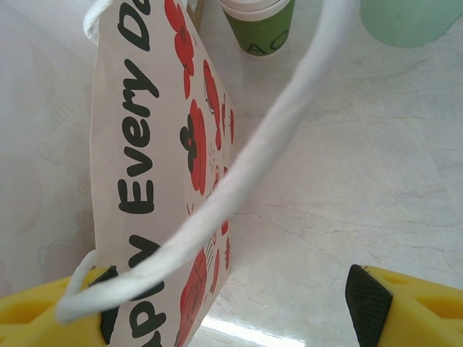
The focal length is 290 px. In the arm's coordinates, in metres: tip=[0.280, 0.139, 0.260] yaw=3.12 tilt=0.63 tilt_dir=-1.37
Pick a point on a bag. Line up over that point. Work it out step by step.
Bag: at (145, 181)
Where the gripper would land: (265, 236)
Error right in the image ~ -0.034 m
Error up in the image ~ 0.034 m
Image right, in the arm's axes = (cos(yaw), sin(yaw)) = (cos(3.12), sin(3.12)) = (-1.000, 0.022)
Image up, in the arm's axes = (-sin(yaw), cos(yaw)) = (-0.022, -1.000)
Move = error right * image right + error up * image up = -0.034 * (-1.000, 0.022) + 0.034 * (-0.022, -1.000) = (0.033, -0.035) m
Target = tip + move = (0.280, 0.139) + (0.033, -0.035) = (0.313, 0.104) m
Length of the move = sqrt(0.033**2 + (-0.035)**2) = 0.048 m
Lined up before the move (within 0.02 m)? 0.048 >= 0.02, so no
